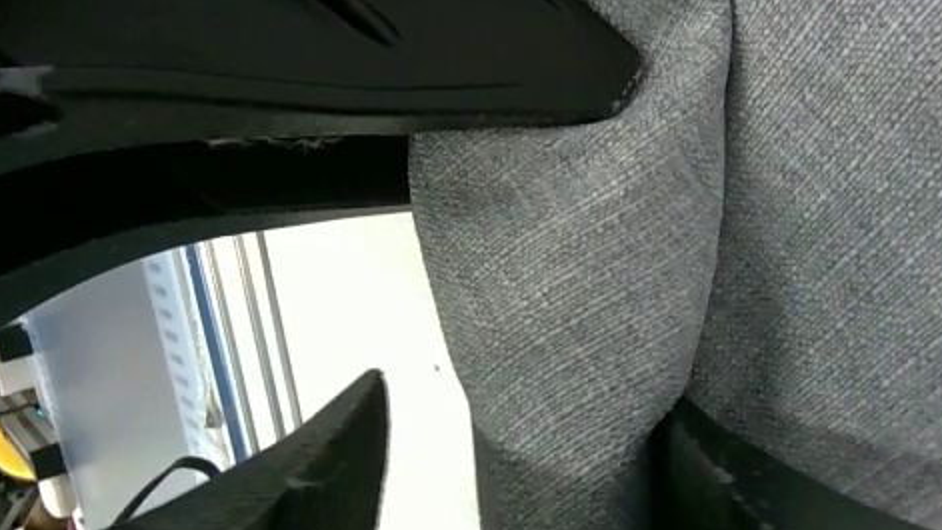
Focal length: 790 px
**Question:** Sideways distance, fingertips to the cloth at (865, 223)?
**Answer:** Roughly 5.0 centimeters to the right.

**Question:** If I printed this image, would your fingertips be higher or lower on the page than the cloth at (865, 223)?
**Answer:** In the image, the fingertips appear lower than the cloth at (865, 223).

